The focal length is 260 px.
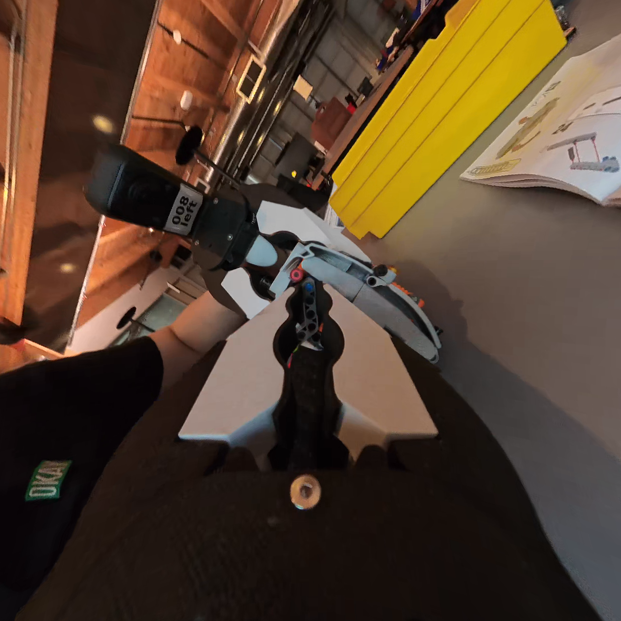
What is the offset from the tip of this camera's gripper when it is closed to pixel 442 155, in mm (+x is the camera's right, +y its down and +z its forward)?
(170, -184, 179)

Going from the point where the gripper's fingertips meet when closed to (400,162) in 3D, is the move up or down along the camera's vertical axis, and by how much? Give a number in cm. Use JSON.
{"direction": "up", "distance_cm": 17.7}

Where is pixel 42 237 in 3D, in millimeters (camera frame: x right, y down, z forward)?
(-3132, -857, 3049)

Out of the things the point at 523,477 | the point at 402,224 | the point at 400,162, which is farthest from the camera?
the point at 402,224

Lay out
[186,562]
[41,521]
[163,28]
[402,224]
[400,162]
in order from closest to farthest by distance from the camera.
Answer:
[186,562] → [41,521] → [400,162] → [402,224] → [163,28]

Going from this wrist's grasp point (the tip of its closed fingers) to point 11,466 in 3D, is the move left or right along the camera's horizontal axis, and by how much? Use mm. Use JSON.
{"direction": "left", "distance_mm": 273}

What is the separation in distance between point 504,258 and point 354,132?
1.501m

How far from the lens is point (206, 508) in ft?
0.157

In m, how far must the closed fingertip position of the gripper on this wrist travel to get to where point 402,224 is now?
0.278

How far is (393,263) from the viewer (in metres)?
0.329

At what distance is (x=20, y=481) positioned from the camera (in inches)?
9.25

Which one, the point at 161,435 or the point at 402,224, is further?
the point at 402,224

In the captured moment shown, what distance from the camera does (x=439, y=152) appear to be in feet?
1.081

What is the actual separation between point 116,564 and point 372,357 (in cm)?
7.3

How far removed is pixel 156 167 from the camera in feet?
0.582

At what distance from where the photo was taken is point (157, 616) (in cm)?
3.7

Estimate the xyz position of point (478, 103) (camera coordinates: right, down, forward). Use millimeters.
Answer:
(193, -237, 298)

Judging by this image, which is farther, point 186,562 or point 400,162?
point 400,162

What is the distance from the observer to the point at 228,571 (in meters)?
0.041

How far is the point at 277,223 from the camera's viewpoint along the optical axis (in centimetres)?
19.7

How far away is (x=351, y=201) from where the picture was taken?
36.6 centimetres

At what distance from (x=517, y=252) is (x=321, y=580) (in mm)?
216

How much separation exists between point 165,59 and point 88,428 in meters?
5.500

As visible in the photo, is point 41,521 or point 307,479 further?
point 41,521

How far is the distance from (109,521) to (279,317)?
73 mm

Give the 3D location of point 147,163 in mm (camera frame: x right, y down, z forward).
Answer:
(-106, -95, 169)

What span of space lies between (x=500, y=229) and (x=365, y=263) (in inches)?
4.91
